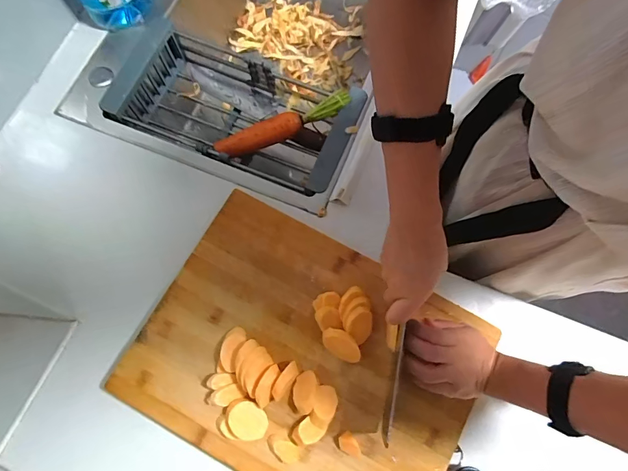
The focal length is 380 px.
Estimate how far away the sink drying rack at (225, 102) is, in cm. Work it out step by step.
Opposite edges: (123, 65), (346, 148)
Physical size ≈ 39.8 cm
Size in the image = sqrt((346 - 123)^2 + (148 - 65)^2) = 238 px
Depth = focal length * physical size / size in the image = 380 * 39.8 / 238 = 63.5 cm
